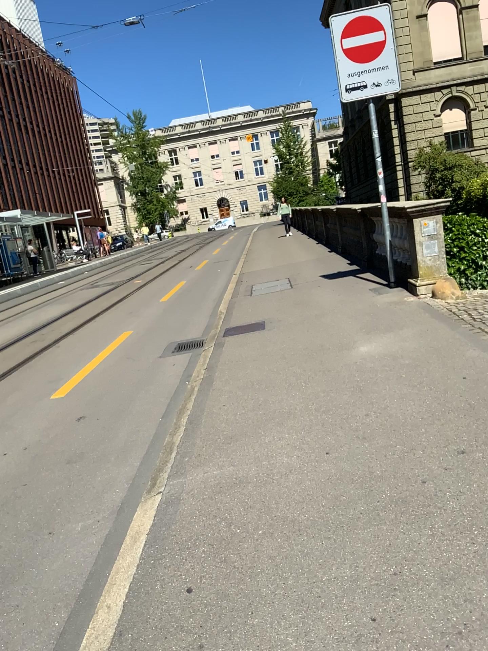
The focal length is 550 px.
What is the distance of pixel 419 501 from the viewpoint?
94.6 inches

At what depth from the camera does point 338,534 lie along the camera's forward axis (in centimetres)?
230

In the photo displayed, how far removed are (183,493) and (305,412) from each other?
3.47 feet

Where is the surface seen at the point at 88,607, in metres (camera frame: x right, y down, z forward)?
(-0.65, 1.18, 2.26)

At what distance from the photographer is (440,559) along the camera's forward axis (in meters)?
2.02

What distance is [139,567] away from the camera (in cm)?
236

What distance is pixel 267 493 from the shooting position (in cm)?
274

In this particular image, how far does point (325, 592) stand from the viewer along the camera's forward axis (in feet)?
6.48

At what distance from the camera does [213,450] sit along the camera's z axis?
3324mm

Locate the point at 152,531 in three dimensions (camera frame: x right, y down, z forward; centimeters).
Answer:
(-44, 99, 261)

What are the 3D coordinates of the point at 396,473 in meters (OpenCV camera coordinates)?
(0.74, 0.73, 2.66)

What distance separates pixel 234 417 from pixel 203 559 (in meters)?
1.47

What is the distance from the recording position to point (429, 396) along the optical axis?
3480mm

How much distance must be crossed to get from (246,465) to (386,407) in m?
1.00

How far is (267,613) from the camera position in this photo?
194 cm
